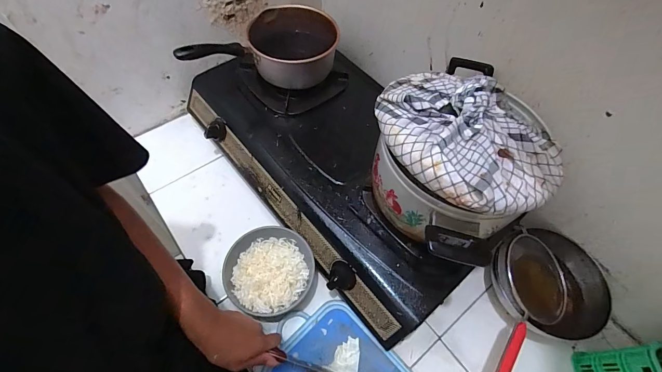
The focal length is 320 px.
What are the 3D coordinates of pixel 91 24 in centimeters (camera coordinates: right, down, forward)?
(-42.6, -28.6, 57.2)

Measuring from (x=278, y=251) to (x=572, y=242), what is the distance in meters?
0.56

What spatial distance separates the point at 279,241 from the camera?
63.1 centimetres

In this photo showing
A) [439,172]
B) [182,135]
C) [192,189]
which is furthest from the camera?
[182,135]

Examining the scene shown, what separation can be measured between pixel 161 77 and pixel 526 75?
0.73m

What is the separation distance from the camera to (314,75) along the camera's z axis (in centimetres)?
66.9

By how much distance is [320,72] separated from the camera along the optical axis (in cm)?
66.5

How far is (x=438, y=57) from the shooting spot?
26.38 inches

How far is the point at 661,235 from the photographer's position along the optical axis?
1.600 ft

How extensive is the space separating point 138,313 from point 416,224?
40.4 cm

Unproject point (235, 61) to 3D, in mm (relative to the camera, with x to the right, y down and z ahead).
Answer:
(-221, -288, 741)

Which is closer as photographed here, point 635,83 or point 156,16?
point 635,83

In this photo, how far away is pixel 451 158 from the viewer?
36.1cm

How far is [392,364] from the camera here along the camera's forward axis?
54.8 centimetres

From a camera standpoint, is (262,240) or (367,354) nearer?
(367,354)

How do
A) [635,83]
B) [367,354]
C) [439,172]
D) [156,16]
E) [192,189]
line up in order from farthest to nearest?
[192,189], [156,16], [367,354], [635,83], [439,172]

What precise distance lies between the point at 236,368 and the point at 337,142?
0.44m

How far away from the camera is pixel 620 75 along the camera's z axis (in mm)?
436

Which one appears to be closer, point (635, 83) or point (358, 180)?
point (635, 83)

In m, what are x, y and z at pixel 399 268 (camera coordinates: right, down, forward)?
(0.115, 0.139, 0.539)

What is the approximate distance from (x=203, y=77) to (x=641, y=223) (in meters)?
0.87

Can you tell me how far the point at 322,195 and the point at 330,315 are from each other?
0.714 ft

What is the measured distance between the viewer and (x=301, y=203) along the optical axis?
609mm
